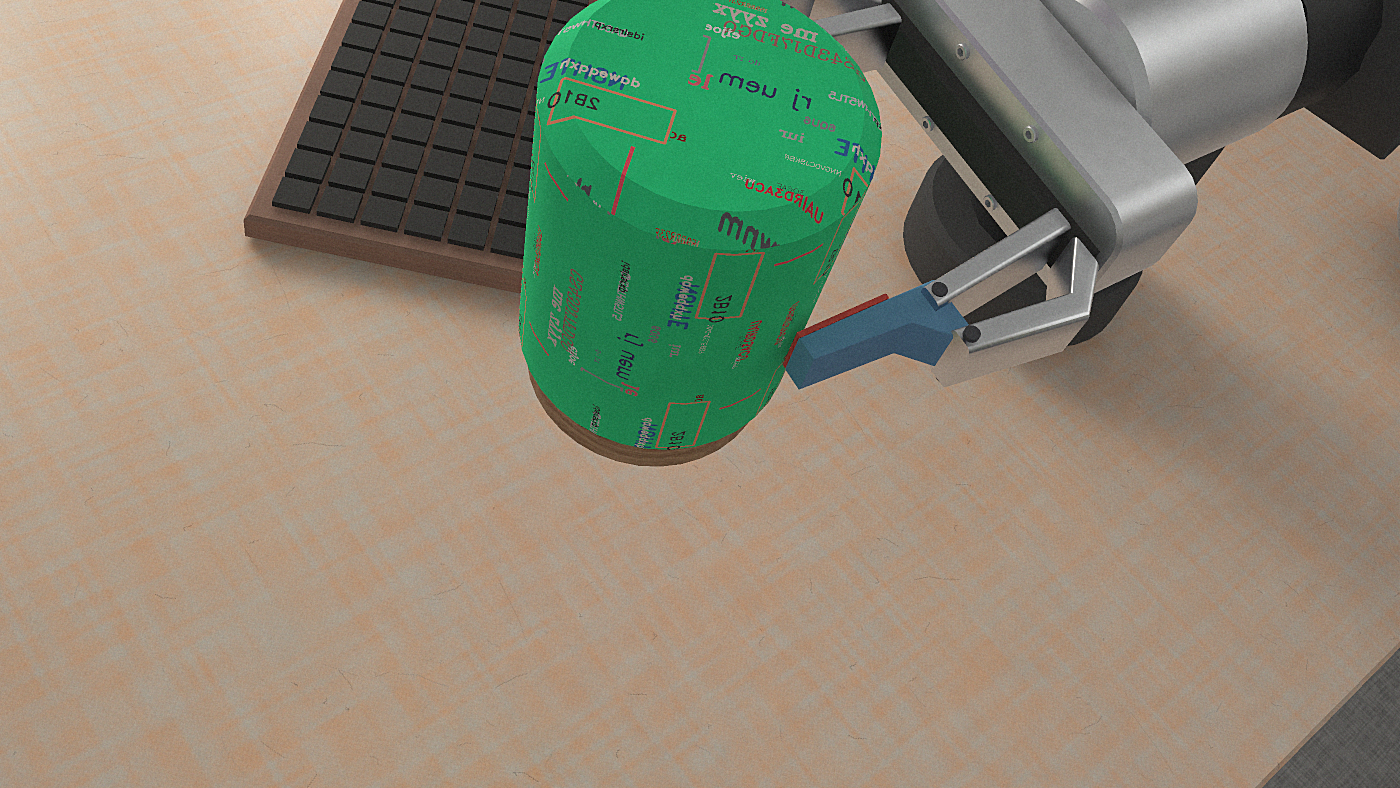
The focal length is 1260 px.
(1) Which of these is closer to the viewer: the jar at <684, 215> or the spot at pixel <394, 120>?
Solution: The jar at <684, 215>.
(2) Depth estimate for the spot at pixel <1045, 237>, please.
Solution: The camera is 351 millimeters from the spot at pixel <1045, 237>.
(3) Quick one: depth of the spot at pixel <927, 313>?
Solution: Roughly 335 millimeters.
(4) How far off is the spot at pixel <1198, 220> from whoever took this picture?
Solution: About 701 millimeters from the camera.
